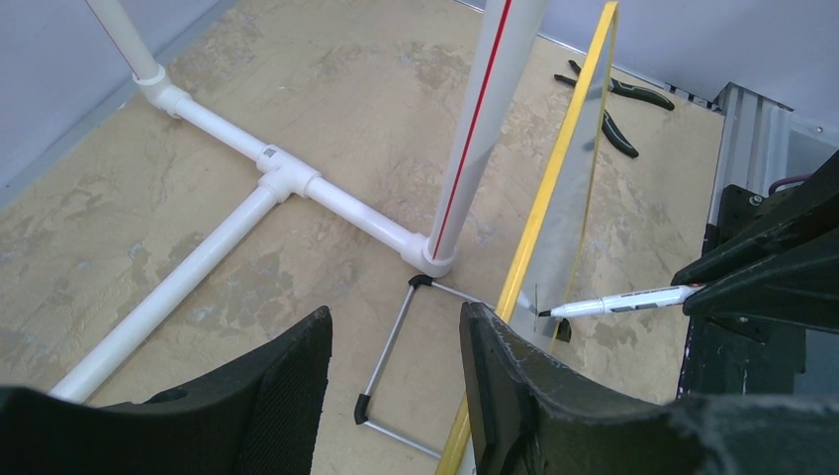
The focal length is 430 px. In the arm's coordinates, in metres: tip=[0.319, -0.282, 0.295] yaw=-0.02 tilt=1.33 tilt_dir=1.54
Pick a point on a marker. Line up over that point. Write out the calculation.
Marker: pixel (668, 296)
Where the gripper would land: (393, 408)
Error right in the picture ≈ 0.144 m
Error up in the picture ≈ 0.033 m
Picture right, in the arm's axes = (cos(yaw), sin(yaw)) = (cos(-0.02), sin(-0.02)) = (1.000, -0.020)
Picture up, in the arm's axes = (-sin(yaw), cos(yaw)) = (0.020, 1.000)
Move = error right × picture right + error up × picture up = 0.144 × (1.000, -0.020) + 0.033 × (0.020, 1.000) = (0.145, 0.030) m
New position = tip + move = (0.319, -0.282) + (0.145, 0.030) = (0.464, -0.252) m
Length of the move = √(0.145² + 0.030²) = 0.148 m
Lined up already (within 0.02 m)? 0.148 ≥ 0.02, so no
